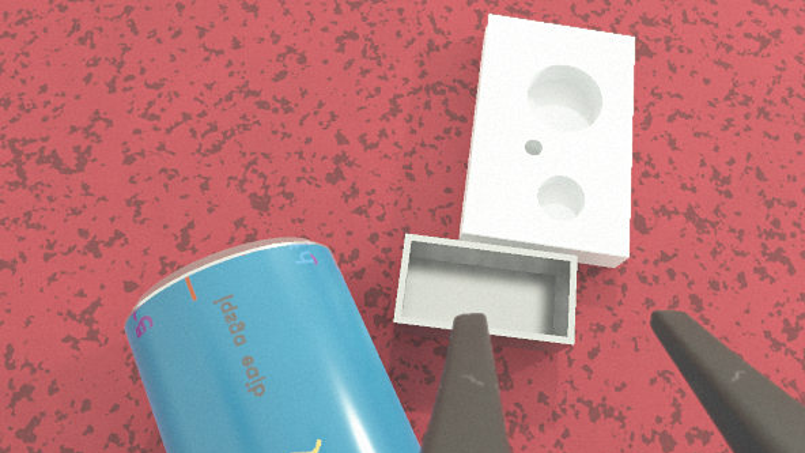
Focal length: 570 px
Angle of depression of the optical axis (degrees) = 70
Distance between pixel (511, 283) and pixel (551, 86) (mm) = 102
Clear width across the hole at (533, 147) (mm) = 8
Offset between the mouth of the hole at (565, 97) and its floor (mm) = 13
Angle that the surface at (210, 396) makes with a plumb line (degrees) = 70
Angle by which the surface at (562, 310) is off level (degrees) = 89
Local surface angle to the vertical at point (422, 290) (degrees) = 90
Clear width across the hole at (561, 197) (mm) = 21
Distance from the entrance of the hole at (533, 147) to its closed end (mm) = 7
